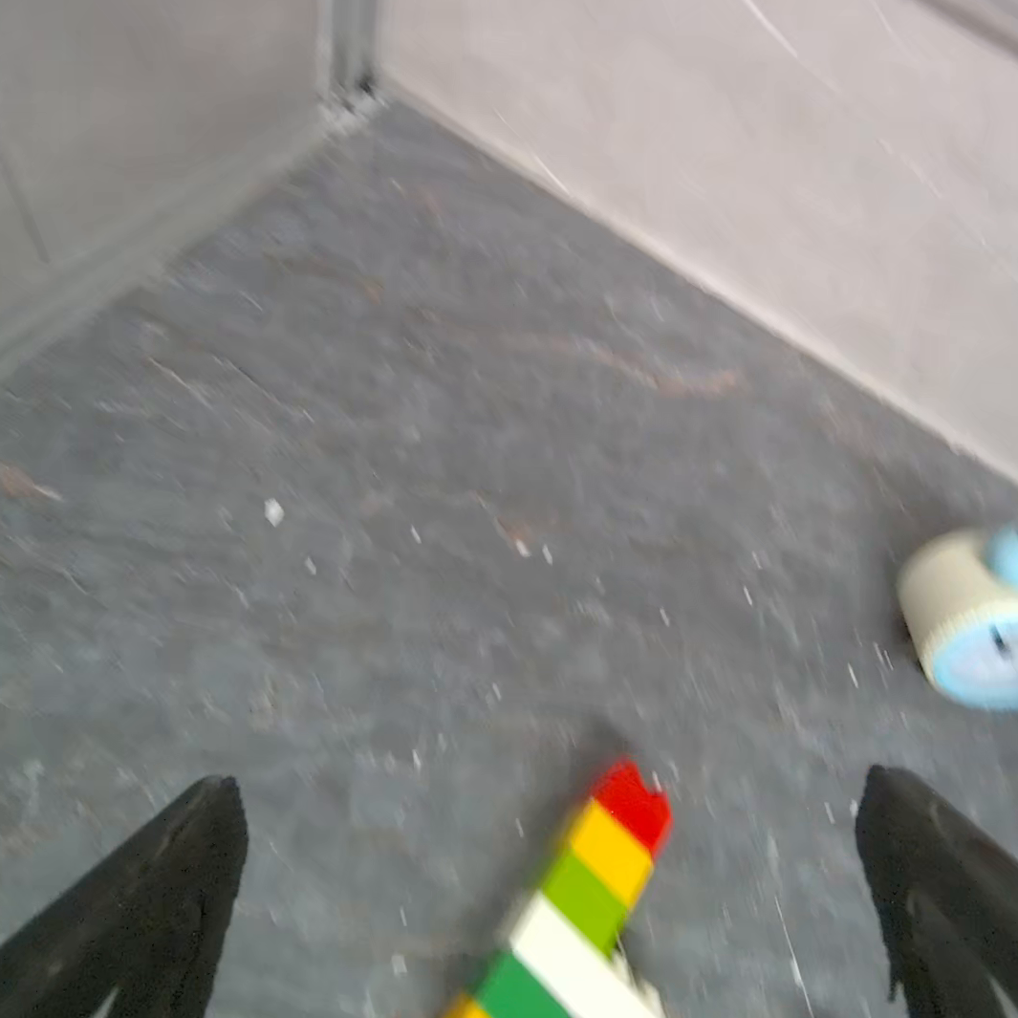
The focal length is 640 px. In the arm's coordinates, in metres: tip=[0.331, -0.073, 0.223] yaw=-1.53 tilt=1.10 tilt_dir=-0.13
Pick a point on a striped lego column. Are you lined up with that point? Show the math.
Striped lego column: at (555, 981)
Going straight down, the gripper lands at: (389, 889)
Error right in the picture ≈ 0.061 m
Error up in the picture ≈ -0.028 m
Picture right, in the arm's axes = (cos(yaw), sin(yaw)) = (cos(-1.53), sin(-1.53)) = (0.041, -0.999)
Picture up, in the arm's axes = (-sin(yaw), cos(yaw)) = (0.999, 0.041)
Move = error right * picture right + error up * picture up = 0.061 * (0.041, -0.999) + (-0.028) * (0.999, 0.041) = (-0.025, -0.062) m
Target = tip + move = (0.331, -0.073) + (-0.025, -0.062) = (0.306, -0.135) m
Distance to move = sqrt((-0.025)^2 + (-0.062)^2) = 0.067 m
Lined up (within 0.02 m)? 0.067 >= 0.02, so no
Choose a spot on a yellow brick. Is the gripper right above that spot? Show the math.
Yellow brick: at (613, 854)
Going straight down, the gripper lands at: (389, 889)
Error right in the picture ≈ 0.085 m
Error up in the picture ≈ 0.012 m
Picture right, in the arm's axes = (cos(yaw), sin(yaw)) = (cos(-1.53), sin(-1.53)) = (0.041, -0.999)
Picture up, in the arm's axes = (-sin(yaw), cos(yaw)) = (0.999, 0.041)
Move = error right * picture right + error up * picture up = 0.085 * (0.041, -0.999) + 0.012 * (0.999, 0.041) = (0.015, -0.084) m
Target = tip + move = (0.331, -0.073) + (0.015, -0.084) = (0.346, -0.157) m
Distance to move = sqrt(0.015^2 + (-0.084)^2) = 0.085 m
Lined up (within 0.02 m)? 0.085 >= 0.02, so no
